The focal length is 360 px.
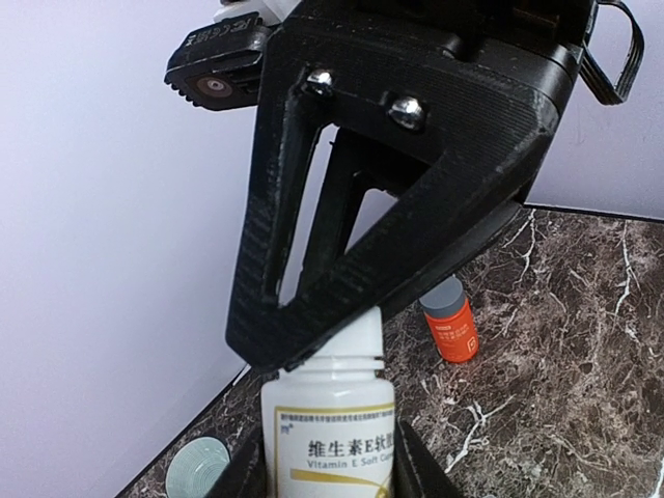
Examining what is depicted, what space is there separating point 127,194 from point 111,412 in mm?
343

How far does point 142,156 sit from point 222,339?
325 mm

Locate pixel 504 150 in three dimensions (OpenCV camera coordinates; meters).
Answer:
(0.029, -0.016, 0.051)

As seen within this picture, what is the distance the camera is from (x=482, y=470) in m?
0.293

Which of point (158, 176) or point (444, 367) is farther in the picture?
point (158, 176)

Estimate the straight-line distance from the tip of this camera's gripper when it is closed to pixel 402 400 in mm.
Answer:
357

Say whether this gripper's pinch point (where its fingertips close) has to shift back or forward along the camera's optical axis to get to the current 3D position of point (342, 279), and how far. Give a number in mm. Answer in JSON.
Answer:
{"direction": "back", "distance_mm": 24}

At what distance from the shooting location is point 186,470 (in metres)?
0.397

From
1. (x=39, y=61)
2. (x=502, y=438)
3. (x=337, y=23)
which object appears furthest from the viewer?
(x=39, y=61)

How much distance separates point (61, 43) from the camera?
1.129 feet

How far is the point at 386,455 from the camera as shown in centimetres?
7.3

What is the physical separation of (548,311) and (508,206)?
0.401m

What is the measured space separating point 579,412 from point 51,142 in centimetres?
71.9

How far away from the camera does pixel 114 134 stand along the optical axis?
425 millimetres

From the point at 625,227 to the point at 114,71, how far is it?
0.808 meters

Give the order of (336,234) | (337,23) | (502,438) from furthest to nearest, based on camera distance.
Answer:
(502,438)
(336,234)
(337,23)

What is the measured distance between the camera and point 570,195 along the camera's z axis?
56.8cm

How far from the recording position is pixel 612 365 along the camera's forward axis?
0.297 metres

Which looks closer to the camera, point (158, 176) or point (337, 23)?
point (337, 23)

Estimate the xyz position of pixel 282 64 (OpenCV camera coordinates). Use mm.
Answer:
(-9, -41, 72)

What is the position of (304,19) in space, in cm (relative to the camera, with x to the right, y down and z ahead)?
(-0.4, -5.3, 6.9)

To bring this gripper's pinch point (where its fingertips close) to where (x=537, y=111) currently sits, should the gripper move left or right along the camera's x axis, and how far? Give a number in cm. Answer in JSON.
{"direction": "right", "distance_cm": 3.3}

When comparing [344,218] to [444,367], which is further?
[444,367]

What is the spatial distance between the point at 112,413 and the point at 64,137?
42.3 centimetres

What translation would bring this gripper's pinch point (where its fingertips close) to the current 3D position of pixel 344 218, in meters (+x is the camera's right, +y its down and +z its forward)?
(0.004, -0.064, 0.020)

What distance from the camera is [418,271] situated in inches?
2.50

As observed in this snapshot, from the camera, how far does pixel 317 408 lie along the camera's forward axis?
72 millimetres
